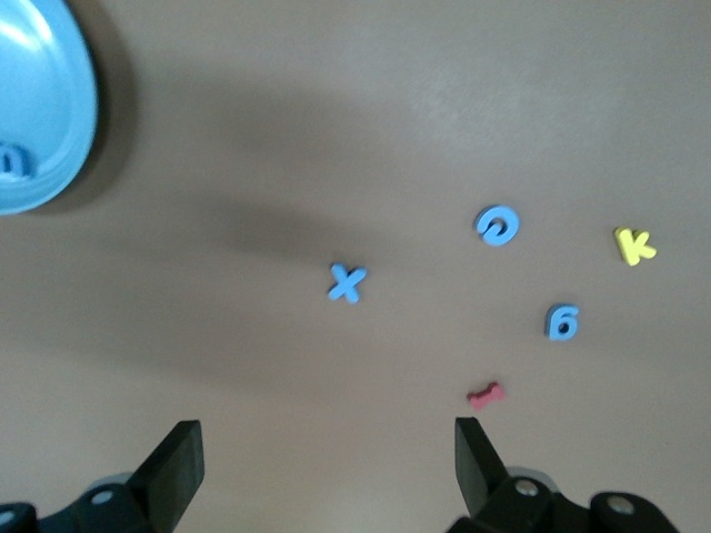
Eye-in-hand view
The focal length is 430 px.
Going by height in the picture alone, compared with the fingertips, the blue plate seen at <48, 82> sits higher.
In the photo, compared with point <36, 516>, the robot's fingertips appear higher.
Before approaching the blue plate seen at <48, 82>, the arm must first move 21.7 cm to the left and 17.8 cm up.
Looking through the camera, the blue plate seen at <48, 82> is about 31.5 cm away.
